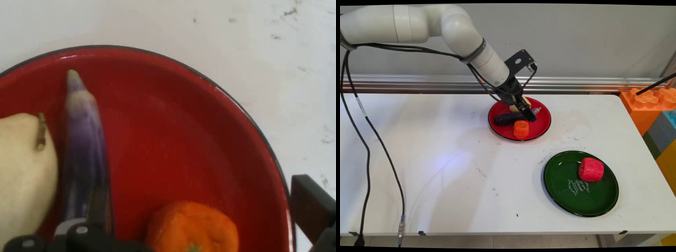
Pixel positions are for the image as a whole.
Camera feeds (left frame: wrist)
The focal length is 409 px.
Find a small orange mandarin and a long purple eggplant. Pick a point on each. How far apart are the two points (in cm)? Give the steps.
Small orange mandarin: pixel (194, 230), depth ≈ 23.9 cm
Long purple eggplant: pixel (82, 152), depth ≈ 26.7 cm
Offset in the image plane ≈ 8.0 cm
Depth offset = 26.7 − 23.9 = 2.8 cm
Total distance = √(offset in the image plane² + depth offset²) = √(8.0² + 2.8²) = 8.5 cm
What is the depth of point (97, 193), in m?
0.160
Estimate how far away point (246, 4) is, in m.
0.334
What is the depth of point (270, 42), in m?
0.325
